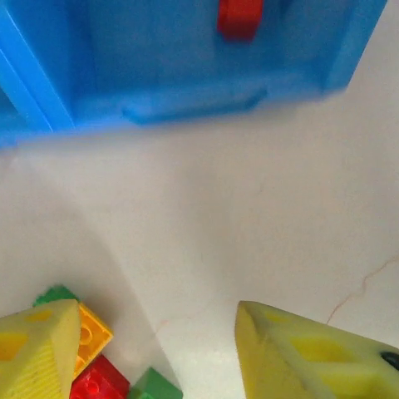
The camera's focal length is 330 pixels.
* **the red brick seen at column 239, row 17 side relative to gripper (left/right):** right
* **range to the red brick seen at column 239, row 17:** 7 inches
